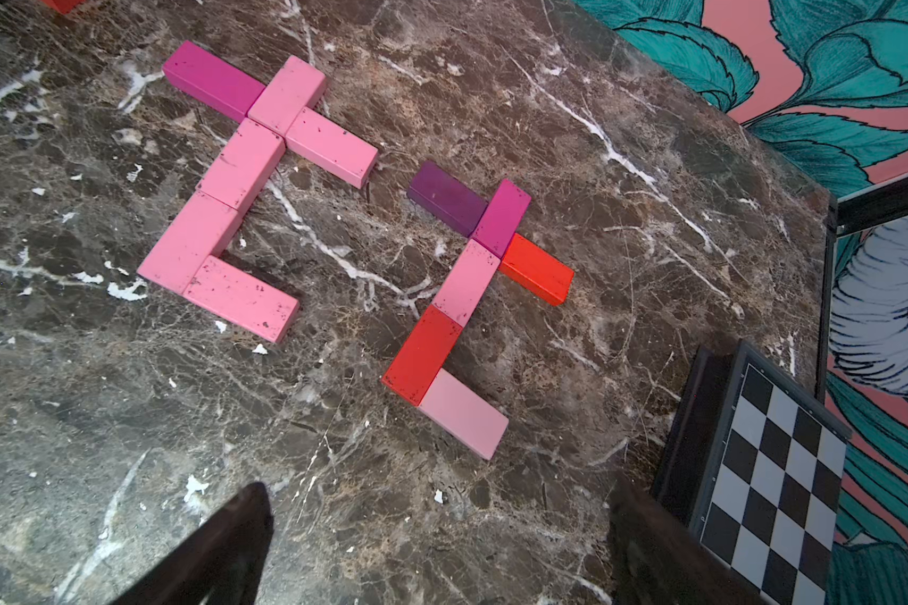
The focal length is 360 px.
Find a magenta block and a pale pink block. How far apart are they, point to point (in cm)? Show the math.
Magenta block: pixel (199, 74), depth ≈ 25.1 cm
Pale pink block: pixel (450, 402), depth ≈ 24.6 cm
Difference across the image ≈ 27.6 cm
Depth difference = 25.1 - 24.6 = 0.5 cm
Straight-line distance = √(difference across the image² + depth difference²) = √(27.6² + 0.5²) = 27.6 cm
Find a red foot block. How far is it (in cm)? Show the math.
Pixel: (415, 367)
Edge pixels: (398, 393), (448, 318)
Apparent size = √((448 - 398)² + (393 - 318)²) = 90 px
True size ≈ 6.0 cm
Distance = focal length × true size / apparent size = 360 × 6.0 / 90 = 24.0 cm
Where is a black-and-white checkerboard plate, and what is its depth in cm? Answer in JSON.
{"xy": [763, 523], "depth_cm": 26.3}
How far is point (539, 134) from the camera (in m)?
0.340
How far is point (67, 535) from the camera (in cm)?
19.0
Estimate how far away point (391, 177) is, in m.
0.289
